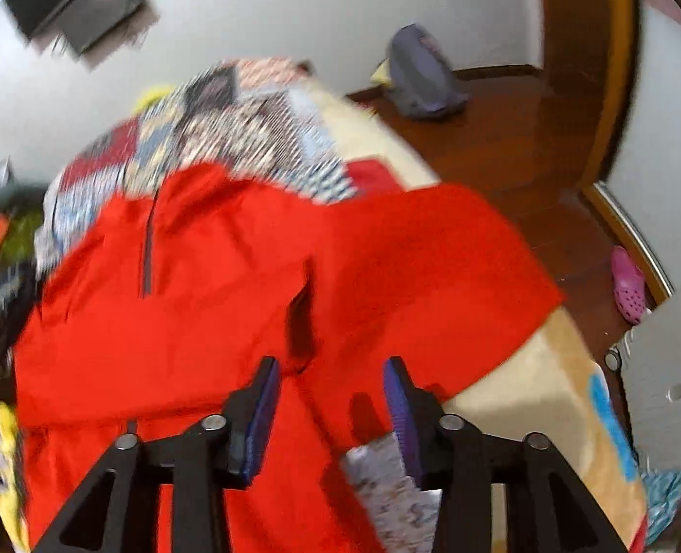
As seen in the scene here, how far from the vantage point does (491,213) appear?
0.851 feet

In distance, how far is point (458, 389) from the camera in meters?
0.158

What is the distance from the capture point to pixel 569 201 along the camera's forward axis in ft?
2.561

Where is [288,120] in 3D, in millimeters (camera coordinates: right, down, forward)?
(-79, -248, 424)

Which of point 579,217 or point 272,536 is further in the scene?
point 579,217

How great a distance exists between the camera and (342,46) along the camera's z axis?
1091 millimetres

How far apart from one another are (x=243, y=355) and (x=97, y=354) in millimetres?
189

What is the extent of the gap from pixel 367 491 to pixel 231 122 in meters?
0.522

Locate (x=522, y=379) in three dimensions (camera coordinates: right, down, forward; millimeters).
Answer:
(115, 63, 154)

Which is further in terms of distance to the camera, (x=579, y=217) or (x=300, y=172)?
(x=579, y=217)

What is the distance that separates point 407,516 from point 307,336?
13.4cm

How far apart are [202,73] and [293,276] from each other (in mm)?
670

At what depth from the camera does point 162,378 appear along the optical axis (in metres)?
0.210

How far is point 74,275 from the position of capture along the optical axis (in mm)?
301

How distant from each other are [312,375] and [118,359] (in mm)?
204

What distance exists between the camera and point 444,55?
1.183m

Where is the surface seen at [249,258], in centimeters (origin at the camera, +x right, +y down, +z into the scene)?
(-8.1, -1.6, 25.9)

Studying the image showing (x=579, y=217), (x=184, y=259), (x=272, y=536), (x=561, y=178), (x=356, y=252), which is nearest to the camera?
(x=272, y=536)

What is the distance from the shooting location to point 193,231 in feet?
0.975

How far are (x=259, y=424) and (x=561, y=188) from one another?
1.148 metres

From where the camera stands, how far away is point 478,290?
0.194m

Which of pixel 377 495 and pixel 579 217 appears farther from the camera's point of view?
pixel 579 217

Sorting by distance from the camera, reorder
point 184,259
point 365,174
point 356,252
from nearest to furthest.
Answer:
1. point 356,252
2. point 184,259
3. point 365,174
